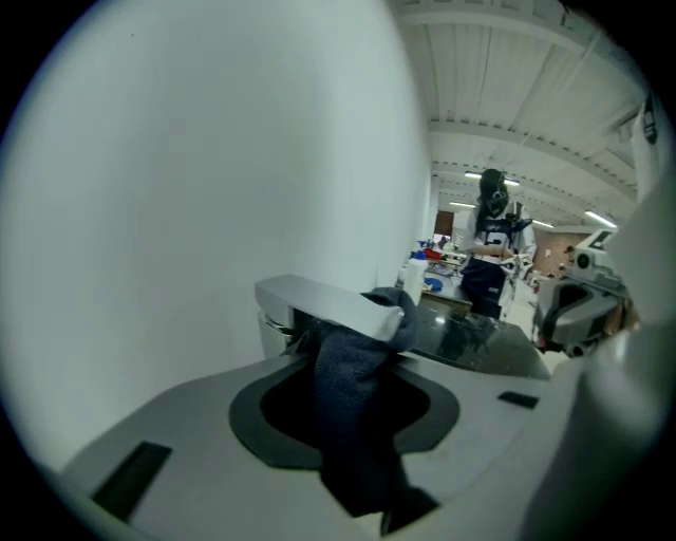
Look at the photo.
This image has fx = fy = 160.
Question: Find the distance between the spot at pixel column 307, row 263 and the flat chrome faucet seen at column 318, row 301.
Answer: About 13.3 cm apart.

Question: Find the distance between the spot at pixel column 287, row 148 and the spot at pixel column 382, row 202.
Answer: About 40.6 cm apart.

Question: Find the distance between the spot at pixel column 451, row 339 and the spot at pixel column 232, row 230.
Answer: About 45.5 cm apart.

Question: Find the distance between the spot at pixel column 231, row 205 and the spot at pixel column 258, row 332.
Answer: About 14.4 cm apart.

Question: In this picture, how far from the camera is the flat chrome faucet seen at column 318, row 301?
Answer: The depth is 11.0 cm.

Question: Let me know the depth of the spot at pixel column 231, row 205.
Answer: About 12.2 cm from the camera.

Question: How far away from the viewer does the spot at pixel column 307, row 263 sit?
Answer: Roughly 23.5 cm.

